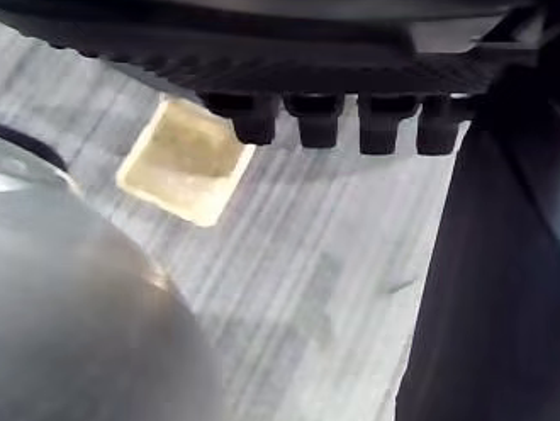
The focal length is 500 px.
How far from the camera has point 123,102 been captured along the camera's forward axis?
60.5 cm

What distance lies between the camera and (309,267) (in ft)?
1.99

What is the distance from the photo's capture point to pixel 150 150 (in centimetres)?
60.3

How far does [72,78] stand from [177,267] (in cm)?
24.2

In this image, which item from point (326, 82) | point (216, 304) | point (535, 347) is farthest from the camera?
point (216, 304)

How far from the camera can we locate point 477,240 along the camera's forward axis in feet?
0.19

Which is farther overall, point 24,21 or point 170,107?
point 170,107

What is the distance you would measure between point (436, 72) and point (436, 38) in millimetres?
12

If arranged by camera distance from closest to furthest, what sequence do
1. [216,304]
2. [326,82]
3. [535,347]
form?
[535,347]
[326,82]
[216,304]

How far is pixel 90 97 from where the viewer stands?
60.2cm

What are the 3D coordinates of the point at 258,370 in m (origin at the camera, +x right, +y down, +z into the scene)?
(-0.022, 0.183, 0.595)

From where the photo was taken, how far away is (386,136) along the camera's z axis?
11.9 centimetres

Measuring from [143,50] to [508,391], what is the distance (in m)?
0.06

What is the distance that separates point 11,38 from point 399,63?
0.64 meters

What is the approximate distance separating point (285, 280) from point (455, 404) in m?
0.55

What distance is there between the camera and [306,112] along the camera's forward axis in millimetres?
112

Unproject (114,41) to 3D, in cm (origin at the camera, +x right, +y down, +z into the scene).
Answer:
(-2.0, -2.1, 6.5)

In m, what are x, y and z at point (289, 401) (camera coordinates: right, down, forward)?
(0.013, 0.219, 0.594)

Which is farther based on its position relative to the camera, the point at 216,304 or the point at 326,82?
the point at 216,304

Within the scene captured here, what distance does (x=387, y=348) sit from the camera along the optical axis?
60.5 cm

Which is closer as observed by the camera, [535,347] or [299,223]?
[535,347]

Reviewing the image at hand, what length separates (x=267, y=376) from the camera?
1.953 feet
